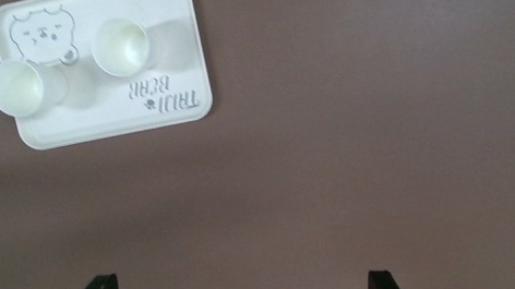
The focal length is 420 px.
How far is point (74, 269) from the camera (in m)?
0.681
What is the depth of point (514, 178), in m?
0.607
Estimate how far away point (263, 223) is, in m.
0.646
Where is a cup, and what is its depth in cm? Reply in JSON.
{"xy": [23, 86], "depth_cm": 58.9}
